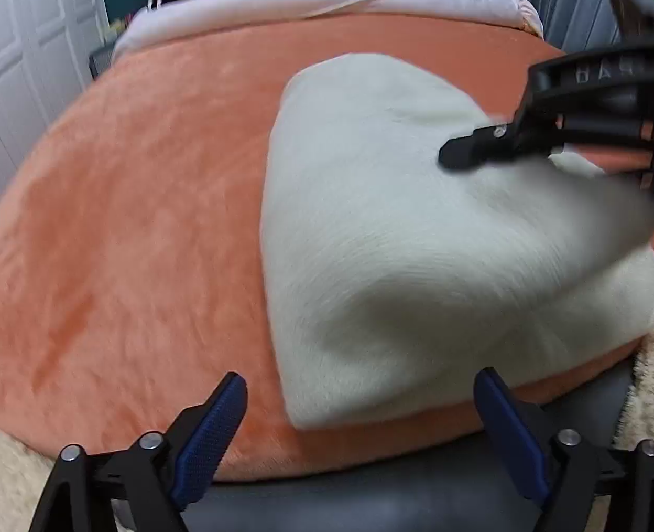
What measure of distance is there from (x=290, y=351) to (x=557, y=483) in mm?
114

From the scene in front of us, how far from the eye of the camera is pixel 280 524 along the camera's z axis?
0.136 m

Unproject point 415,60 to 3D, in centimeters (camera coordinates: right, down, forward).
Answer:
(15.5, -38.8, 49.9)

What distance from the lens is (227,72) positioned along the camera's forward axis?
1.582 ft

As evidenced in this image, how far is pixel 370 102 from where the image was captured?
0.186 m

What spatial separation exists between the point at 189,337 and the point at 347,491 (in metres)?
0.134

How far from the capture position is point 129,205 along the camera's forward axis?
27.4 cm

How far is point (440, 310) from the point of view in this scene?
10.7 centimetres

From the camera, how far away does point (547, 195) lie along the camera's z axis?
0.344 feet

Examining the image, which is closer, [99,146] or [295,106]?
[295,106]

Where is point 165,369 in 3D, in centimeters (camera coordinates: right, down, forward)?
(-10.4, 6.3, 17.9)

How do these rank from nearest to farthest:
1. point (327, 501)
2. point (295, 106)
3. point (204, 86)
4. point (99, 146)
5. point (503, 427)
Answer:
point (503, 427)
point (327, 501)
point (295, 106)
point (99, 146)
point (204, 86)

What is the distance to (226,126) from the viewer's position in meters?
0.352

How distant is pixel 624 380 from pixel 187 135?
0.512 meters

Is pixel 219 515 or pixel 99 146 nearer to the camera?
pixel 219 515

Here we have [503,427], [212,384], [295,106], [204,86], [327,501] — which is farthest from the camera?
[204,86]

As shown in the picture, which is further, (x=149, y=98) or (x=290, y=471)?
(x=149, y=98)

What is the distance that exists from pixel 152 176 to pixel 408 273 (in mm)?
305

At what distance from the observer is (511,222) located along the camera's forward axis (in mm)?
106

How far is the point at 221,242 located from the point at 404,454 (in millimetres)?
194

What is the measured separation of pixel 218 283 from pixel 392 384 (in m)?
0.144

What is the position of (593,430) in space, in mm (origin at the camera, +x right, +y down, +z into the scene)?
(181, 112, 142)

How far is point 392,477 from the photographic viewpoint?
0.500ft
